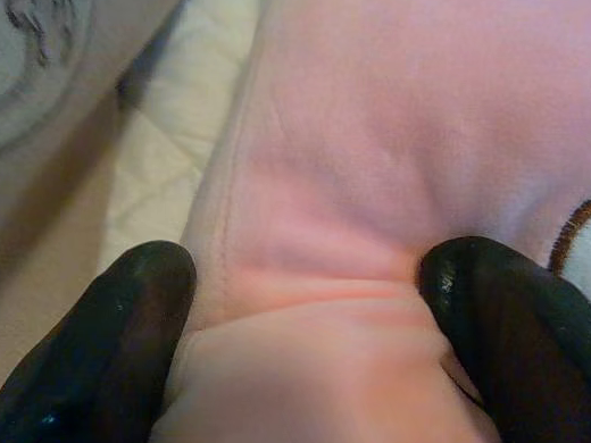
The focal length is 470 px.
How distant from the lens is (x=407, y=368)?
80 mm

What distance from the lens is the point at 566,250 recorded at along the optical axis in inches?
3.48

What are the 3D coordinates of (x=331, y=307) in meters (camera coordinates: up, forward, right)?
(-0.016, 0.088, 0.007)

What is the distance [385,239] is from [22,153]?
0.102m

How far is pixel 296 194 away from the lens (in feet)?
0.327

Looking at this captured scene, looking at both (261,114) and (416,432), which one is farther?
(261,114)

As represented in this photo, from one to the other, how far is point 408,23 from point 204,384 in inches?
3.46

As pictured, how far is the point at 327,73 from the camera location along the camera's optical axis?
0.105 metres

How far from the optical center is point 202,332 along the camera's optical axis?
3.55 inches

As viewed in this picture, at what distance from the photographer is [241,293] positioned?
93 millimetres

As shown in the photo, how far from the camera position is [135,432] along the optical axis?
6.8cm

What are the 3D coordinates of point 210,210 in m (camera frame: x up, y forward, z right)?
(0.002, 0.103, -0.019)

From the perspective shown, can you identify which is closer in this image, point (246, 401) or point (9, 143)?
point (246, 401)

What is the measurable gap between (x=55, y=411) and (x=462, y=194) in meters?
0.080

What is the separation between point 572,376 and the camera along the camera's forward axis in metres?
0.063

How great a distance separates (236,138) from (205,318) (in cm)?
4.1

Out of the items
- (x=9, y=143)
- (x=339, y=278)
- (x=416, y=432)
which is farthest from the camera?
(x=9, y=143)

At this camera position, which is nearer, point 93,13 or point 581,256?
point 581,256

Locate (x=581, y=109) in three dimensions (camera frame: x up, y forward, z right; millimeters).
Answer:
(22, 91, 55)

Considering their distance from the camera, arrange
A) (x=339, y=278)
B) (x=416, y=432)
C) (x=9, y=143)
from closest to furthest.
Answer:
(x=416, y=432)
(x=339, y=278)
(x=9, y=143)

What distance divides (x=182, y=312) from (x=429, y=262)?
50 mm

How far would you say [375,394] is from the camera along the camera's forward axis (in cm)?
7.3
